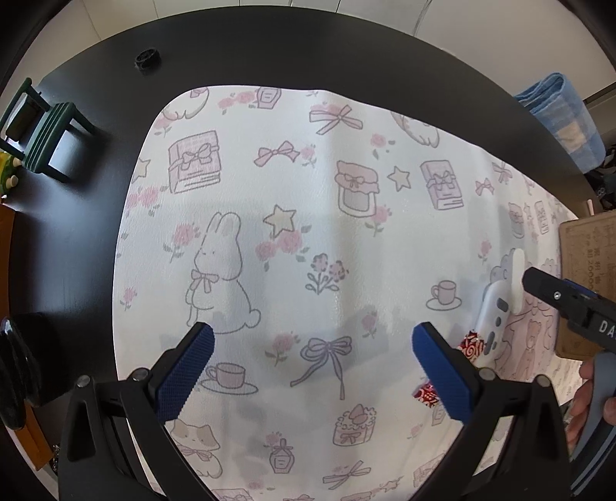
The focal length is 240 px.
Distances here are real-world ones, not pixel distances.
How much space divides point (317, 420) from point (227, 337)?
0.08 metres

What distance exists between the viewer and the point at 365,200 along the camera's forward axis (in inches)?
5.78

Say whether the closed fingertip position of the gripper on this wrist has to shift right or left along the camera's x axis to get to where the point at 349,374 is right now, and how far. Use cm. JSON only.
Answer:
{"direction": "right", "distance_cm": 2.3}

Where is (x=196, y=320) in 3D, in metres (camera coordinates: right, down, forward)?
(-0.068, 0.038, 0.123)

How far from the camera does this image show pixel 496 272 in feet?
0.54

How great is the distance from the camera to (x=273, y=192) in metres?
0.14

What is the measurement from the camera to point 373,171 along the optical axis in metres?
0.15

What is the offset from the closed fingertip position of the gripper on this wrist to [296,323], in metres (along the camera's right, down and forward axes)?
(-0.009, 0.004, 0.002)

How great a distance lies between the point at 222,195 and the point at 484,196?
21.3 centimetres

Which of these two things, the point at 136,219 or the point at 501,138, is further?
the point at 501,138

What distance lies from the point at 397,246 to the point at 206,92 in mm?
181

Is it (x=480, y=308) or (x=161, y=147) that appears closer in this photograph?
(x=161, y=147)

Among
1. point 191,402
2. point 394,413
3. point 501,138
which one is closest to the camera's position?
point 191,402

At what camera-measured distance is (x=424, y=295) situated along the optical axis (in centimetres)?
14.8

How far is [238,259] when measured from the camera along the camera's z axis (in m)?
0.13

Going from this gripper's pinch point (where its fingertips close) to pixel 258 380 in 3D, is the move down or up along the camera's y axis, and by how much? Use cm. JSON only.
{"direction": "down", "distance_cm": 4.0}

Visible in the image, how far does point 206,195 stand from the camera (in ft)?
0.43

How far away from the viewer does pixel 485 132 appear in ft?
0.60

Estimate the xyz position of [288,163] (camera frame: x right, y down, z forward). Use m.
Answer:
(-0.015, -0.057, 0.141)

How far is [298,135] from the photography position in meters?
0.14

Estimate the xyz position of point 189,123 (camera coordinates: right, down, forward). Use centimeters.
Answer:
(-8.8, -9.3, 13.3)

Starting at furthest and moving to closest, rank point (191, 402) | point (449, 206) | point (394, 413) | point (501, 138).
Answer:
point (501, 138)
point (449, 206)
point (394, 413)
point (191, 402)

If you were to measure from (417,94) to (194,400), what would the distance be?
0.989 feet

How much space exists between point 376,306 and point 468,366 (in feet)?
0.25

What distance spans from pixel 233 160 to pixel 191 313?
96 millimetres

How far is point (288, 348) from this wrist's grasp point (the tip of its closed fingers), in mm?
24

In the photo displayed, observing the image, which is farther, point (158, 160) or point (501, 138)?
point (501, 138)
